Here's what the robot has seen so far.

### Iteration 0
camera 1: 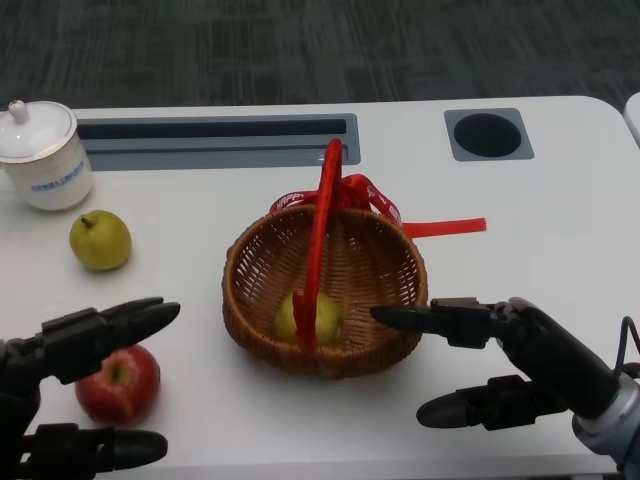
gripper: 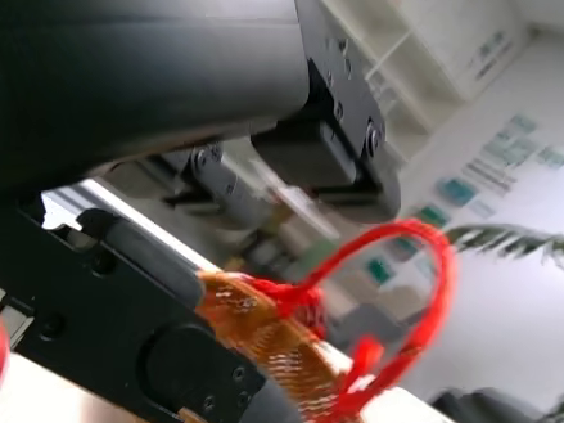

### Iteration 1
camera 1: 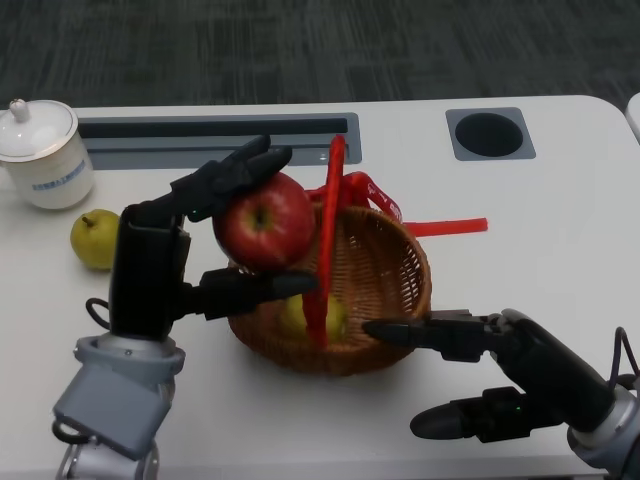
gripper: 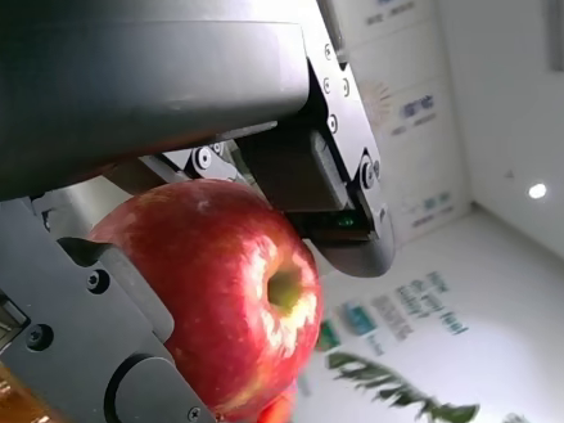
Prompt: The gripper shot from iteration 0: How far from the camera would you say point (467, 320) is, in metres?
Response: 3.02 meters

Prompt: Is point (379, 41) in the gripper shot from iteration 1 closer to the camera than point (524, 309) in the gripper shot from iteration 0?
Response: no

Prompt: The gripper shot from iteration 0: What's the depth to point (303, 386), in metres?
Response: 0.39 meters

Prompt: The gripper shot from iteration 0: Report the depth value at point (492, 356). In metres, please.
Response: 2.78 meters

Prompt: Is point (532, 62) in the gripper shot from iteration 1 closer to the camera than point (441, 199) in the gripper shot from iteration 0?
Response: yes

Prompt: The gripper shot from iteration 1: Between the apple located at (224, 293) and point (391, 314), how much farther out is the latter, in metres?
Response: 3.41 meters

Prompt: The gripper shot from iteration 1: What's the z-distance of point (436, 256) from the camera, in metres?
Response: 3.86 meters

